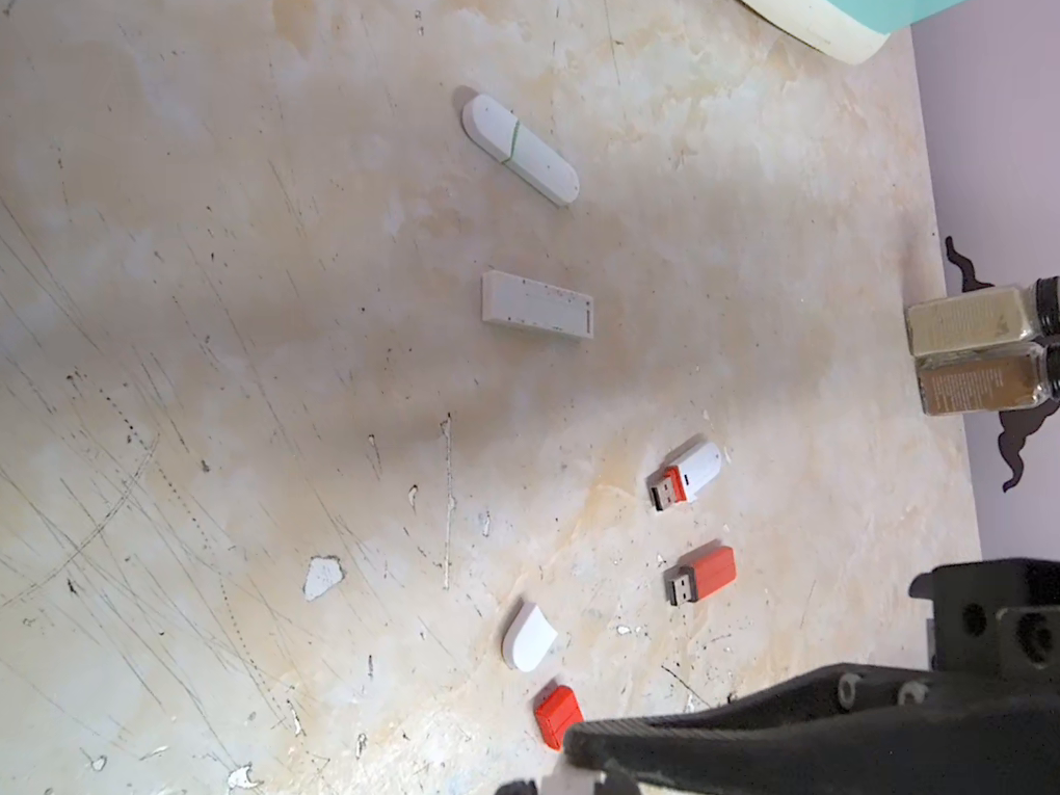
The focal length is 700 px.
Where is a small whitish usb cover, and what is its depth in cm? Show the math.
Pixel: (495, 125)
Edge pixels: (466, 104), (577, 197)
Size in the image = sqrt((577 - 466)**2 + (197 - 104)**2) = 145 px
Physical size ~ 6.0 cm
Depth = focal length * physical size / size in the image = 700 * 6.0 / 145 = 29.0 cm
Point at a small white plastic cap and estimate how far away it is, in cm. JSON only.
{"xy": [529, 640], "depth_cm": 26.5}
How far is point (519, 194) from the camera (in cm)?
28.7
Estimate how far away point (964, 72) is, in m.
0.69
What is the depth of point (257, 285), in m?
0.21
